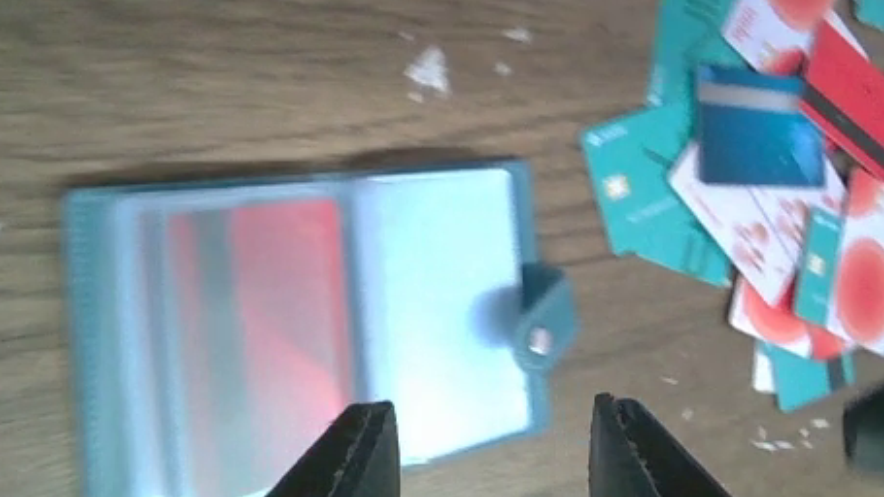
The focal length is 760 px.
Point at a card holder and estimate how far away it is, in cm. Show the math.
Location: (309, 356)
Opposite edges: (71, 367), (572, 319)
Apparent span = sqrt((572 - 71)^2 + (367 - 319)^2) = 503 px
True span: about 16.3 cm
Depth = focal length * true span / apparent span = 760 * 16.3 / 503 = 24.6 cm
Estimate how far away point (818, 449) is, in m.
0.370
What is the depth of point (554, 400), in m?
0.299
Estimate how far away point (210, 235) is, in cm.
22.9
